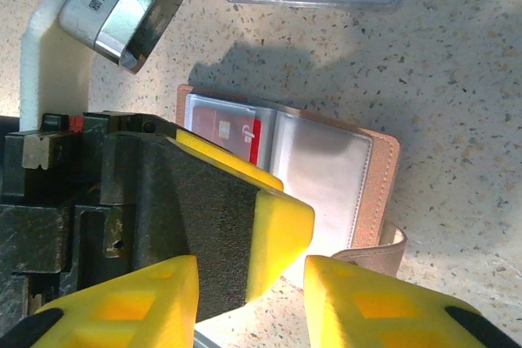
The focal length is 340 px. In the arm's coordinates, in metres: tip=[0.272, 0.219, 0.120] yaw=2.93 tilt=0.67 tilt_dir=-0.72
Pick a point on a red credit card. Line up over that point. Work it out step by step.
Red credit card: at (233, 131)
Where the gripper would land: (268, 258)
Gap right in the image ≈ -0.078 m
Gap up in the image ≈ 0.025 m
Image right, in the arm's axes = (cos(yaw), sin(yaw)) = (cos(2.93), sin(2.93)) = (-0.978, 0.210)
Image up, in the arm's axes = (-sin(yaw), cos(yaw)) = (-0.210, -0.978)
Move = gap right · image right + gap up · image up = -0.078 · (-0.978, 0.210) + 0.025 · (-0.210, -0.978) = (0.071, -0.041) m
Target = tip + move = (0.272, 0.219) + (0.071, -0.041) = (0.343, 0.178) m
Distance to move = √(0.071² + (-0.041)²) = 0.082 m
Lined up to begin with (within 0.02 m)? 0.082 ≥ 0.02, so no
